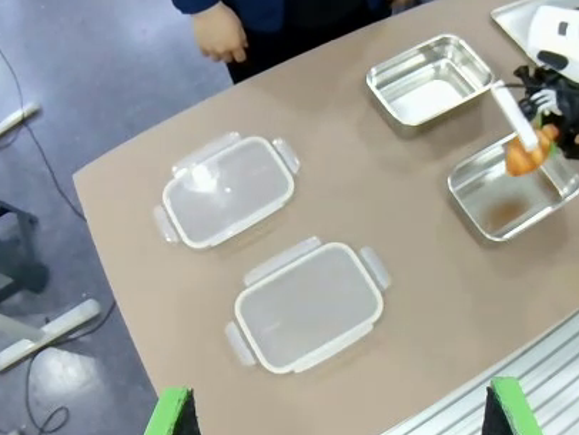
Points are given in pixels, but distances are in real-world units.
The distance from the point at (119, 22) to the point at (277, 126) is 1761 mm.
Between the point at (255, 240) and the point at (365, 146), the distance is 224 mm.
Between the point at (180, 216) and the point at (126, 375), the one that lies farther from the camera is the point at (126, 375).
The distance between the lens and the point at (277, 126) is 824 mm.
